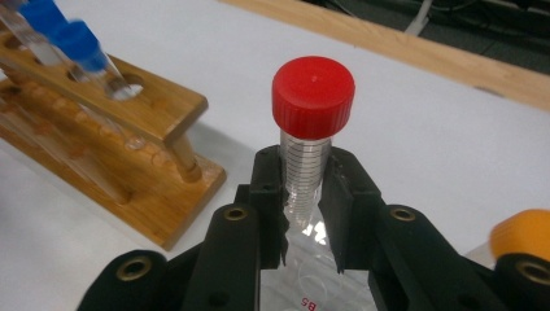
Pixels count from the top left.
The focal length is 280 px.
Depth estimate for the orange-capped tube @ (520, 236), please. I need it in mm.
73
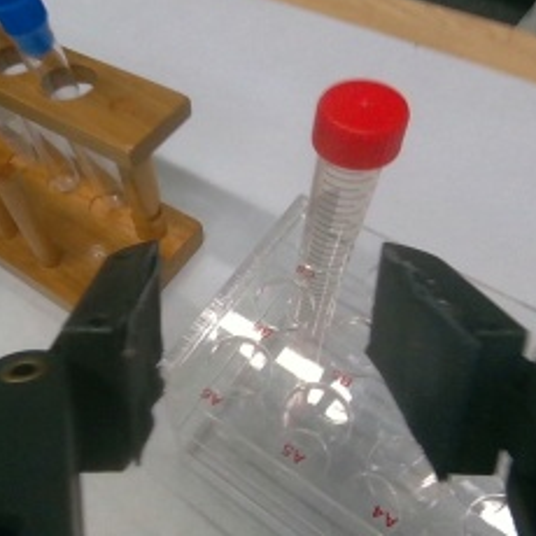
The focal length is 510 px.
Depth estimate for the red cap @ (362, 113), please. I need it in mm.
112
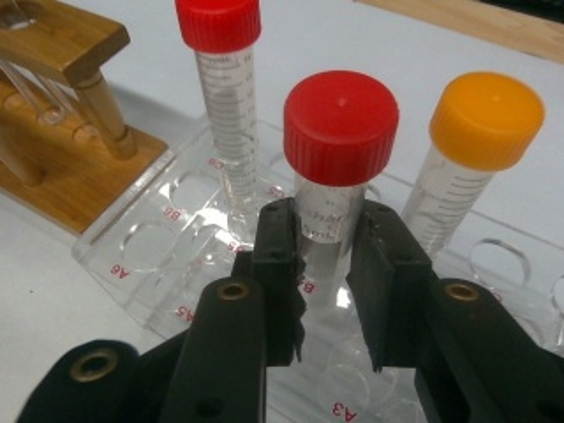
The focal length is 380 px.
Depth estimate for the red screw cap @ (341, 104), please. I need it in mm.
57
